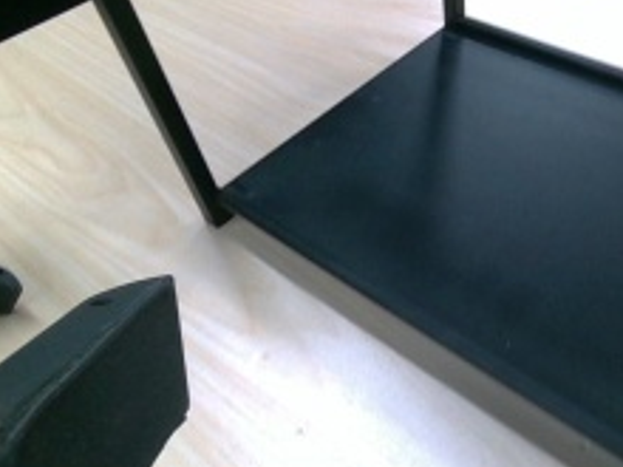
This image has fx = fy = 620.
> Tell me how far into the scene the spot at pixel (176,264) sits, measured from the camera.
About 28.1 cm.
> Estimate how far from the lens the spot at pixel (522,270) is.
22.9 cm, roughly.
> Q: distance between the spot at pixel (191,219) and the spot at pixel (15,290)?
They're about 7.6 cm apart.
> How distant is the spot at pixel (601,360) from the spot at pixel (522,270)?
Approximately 4.8 cm.
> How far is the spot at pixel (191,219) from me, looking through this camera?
30.1 cm.
